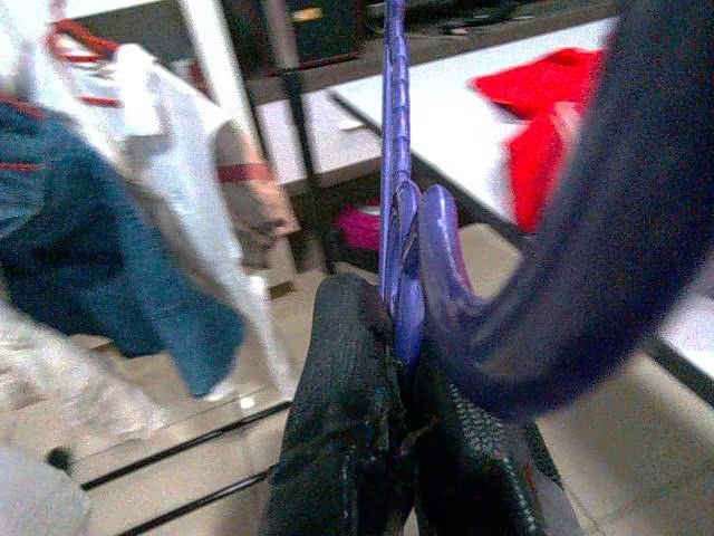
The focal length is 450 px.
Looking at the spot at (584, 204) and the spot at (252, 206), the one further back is the spot at (252, 206).
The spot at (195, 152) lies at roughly forty-seven centimetres from the camera.
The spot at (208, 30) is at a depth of eighty-nine centimetres.
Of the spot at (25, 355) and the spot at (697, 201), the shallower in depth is the spot at (697, 201).
